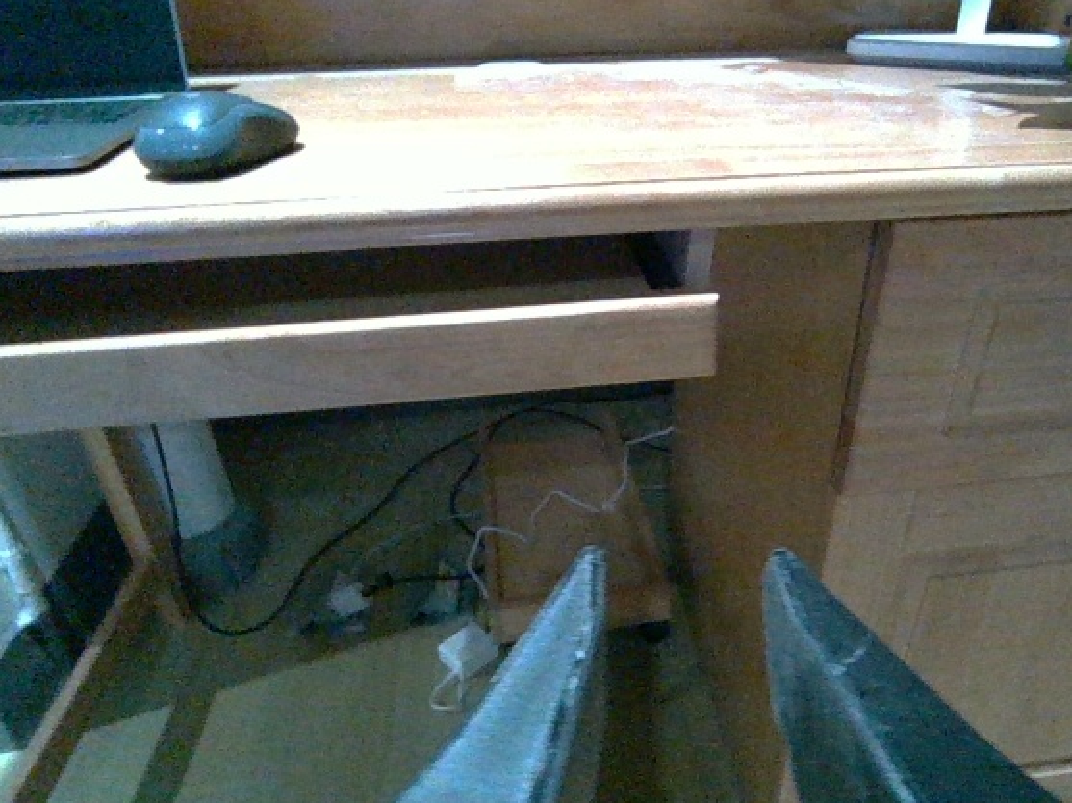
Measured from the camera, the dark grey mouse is 15.6 inches away.
